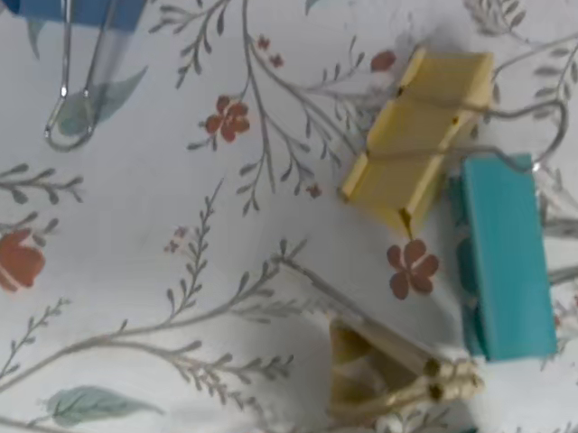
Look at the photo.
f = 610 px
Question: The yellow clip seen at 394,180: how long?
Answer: 52 mm

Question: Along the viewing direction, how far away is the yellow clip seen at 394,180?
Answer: 170 mm

